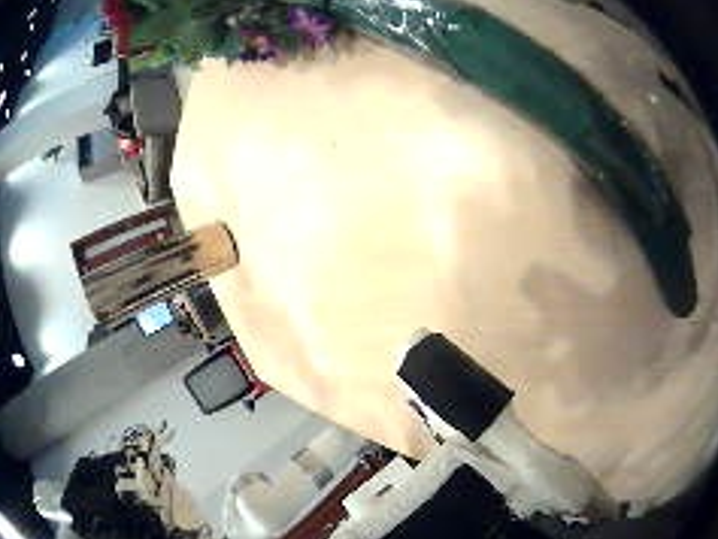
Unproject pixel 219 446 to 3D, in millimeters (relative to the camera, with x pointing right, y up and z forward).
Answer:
(-1271, -1643, 1491)

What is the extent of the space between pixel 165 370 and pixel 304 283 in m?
2.970

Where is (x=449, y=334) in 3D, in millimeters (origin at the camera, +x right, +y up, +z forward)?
(80, -54, 188)

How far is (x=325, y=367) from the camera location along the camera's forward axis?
35.1 cm

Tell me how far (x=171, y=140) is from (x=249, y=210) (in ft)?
10.210

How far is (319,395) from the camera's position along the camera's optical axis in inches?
16.20

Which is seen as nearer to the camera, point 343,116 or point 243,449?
point 343,116

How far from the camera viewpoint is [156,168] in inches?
88.99

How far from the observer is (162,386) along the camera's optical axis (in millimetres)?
1835

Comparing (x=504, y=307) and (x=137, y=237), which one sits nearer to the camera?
(x=504, y=307)

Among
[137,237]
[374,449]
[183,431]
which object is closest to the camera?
[374,449]

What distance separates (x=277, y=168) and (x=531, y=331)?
29.4 centimetres

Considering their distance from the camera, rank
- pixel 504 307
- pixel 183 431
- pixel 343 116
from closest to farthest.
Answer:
pixel 504 307, pixel 343 116, pixel 183 431

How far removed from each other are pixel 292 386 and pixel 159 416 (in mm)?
2436

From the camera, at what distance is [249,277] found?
0.409 m

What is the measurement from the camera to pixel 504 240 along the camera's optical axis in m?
0.139

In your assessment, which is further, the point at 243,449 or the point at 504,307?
the point at 243,449

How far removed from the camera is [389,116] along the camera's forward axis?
0.509 ft

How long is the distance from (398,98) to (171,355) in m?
3.065

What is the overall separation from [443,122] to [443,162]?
0.027 meters

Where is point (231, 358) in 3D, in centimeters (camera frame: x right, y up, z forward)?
(-117.5, -81.9, 181.7)

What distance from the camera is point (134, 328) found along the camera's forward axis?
1.676 m

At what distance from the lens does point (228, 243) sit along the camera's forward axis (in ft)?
1.263
